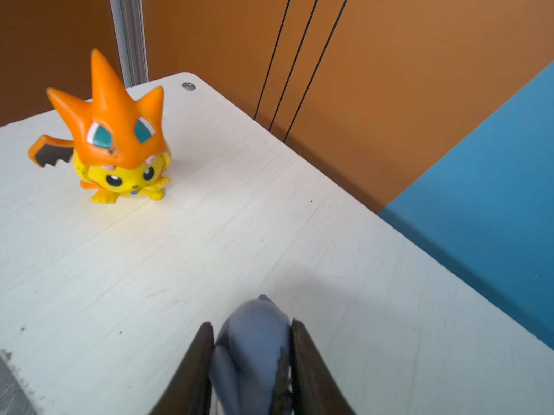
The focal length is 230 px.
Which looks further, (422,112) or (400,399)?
(422,112)

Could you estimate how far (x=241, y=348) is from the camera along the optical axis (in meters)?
0.07

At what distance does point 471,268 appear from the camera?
388 millimetres

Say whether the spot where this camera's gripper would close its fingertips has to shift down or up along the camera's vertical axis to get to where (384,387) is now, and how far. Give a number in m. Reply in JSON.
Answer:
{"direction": "down", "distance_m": 0.036}

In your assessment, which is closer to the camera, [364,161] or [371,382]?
[371,382]

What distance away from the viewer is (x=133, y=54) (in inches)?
19.68

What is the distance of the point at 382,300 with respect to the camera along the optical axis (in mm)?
152

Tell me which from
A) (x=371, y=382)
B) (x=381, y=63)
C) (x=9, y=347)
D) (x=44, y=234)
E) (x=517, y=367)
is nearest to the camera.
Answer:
(x=9, y=347)

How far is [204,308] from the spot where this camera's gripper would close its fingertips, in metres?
0.03

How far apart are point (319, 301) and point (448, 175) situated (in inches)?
11.62

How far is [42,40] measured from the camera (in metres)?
0.37

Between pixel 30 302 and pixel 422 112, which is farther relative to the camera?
pixel 422 112

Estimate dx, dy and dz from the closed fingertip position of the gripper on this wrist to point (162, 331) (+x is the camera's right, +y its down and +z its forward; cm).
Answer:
(-4.0, 0.4, 0.6)

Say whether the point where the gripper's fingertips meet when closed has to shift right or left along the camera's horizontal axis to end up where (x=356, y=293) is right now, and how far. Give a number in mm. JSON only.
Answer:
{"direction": "right", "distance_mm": 59}

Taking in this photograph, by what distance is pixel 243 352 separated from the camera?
0.07 metres

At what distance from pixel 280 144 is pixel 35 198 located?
0.17 m

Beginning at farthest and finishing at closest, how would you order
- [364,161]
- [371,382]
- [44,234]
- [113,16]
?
[113,16] > [364,161] > [371,382] > [44,234]

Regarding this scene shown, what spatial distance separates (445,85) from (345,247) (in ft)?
0.80

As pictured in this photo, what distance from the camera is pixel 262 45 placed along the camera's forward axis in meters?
0.36

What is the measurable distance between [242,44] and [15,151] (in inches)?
14.10

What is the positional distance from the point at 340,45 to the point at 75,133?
33.2 cm

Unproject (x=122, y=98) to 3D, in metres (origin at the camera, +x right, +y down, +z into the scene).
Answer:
(-0.059, -0.039, 0.082)

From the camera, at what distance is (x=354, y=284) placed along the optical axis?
0.498 feet

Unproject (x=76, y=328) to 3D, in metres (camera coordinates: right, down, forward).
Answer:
(-0.084, 0.048, 0.090)

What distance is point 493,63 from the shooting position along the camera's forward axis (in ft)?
0.84

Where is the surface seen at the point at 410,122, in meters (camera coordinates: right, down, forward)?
(0.172, -0.104, 0.322)

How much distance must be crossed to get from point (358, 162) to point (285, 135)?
5.35 inches
